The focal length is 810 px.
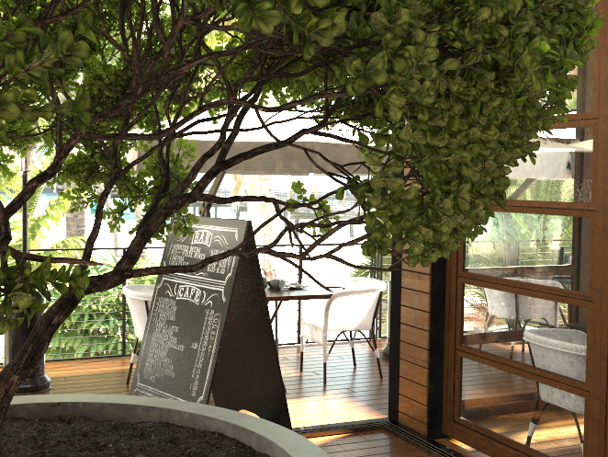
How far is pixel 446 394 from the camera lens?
17.0 ft

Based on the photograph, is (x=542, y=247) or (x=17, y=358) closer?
(x=17, y=358)

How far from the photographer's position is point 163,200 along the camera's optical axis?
9.39 ft

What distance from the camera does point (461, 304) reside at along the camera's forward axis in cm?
507

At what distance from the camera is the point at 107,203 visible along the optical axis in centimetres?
2942

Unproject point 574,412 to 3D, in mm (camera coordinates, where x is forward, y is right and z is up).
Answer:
(4272, 1370, -933)

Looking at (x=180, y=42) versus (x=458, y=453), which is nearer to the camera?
(x=180, y=42)

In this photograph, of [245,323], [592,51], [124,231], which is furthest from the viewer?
[124,231]

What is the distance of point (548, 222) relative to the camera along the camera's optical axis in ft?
14.5

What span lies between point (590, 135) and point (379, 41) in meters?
3.32

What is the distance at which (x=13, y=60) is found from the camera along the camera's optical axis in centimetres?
76

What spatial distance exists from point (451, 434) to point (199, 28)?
3895 mm

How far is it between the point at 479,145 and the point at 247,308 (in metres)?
3.69

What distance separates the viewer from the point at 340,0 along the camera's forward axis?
232 cm

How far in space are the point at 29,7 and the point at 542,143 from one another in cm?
277

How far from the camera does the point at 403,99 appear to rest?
38.3 inches

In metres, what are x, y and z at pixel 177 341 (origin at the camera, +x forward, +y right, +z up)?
(4.66, -0.73, -0.65)

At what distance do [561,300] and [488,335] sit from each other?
0.65 metres

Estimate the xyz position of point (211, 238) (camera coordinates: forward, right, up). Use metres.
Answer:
(4.66, -0.53, -0.06)

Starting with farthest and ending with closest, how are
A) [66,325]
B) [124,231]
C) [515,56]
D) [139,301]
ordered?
[124,231], [66,325], [139,301], [515,56]

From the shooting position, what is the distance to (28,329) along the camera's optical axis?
5.95 m

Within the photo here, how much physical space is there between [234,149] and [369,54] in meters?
4.10

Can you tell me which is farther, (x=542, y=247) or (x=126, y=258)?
(x=542, y=247)
